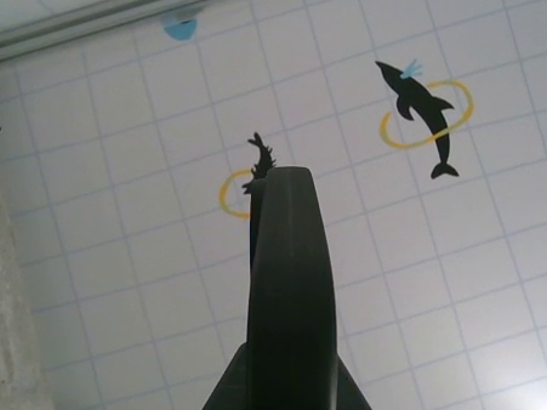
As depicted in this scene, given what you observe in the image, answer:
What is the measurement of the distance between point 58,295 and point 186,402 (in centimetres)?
22.6

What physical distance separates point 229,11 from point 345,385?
0.671 m

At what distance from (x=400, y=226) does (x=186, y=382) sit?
0.359 meters

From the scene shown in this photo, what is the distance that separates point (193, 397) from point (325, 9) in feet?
1.849

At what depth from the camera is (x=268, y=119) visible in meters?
0.658

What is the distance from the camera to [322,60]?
0.661m

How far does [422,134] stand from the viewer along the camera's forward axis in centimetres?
65.1

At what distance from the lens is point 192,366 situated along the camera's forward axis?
64.1 cm

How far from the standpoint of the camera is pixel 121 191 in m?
0.658

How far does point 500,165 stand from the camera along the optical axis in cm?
64.6

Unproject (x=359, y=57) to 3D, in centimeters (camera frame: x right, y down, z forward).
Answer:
(12.0, -20.5, 66.0)

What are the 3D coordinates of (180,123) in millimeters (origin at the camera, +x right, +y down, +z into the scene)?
(-130, -114, 661)

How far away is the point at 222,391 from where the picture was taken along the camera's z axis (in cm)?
7.2

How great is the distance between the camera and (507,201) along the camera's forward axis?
0.643 m

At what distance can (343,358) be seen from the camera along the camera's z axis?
63.7cm

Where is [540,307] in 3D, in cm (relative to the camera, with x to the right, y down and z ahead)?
(36.0, 13.8, 63.3)

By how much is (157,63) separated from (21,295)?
1.150 feet

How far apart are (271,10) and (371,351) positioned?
0.490m
